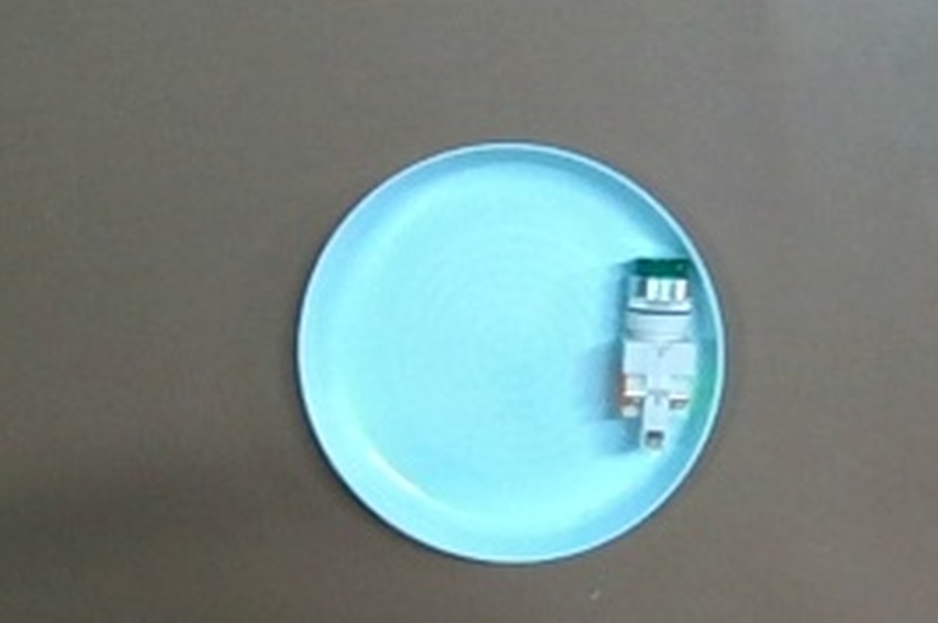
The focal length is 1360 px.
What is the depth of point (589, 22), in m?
0.58
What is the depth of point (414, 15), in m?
0.57
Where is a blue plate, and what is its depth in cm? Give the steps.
Position in the image: (460, 306)
Edge pixels: (299, 353), (722, 353)
Span in pixels = 722 - 299 = 423 px
True span: about 18.6 cm
Depth = focal length * true span / span in pixels = 1360 * 18.6 / 423 = 59.8 cm
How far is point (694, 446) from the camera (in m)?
0.60
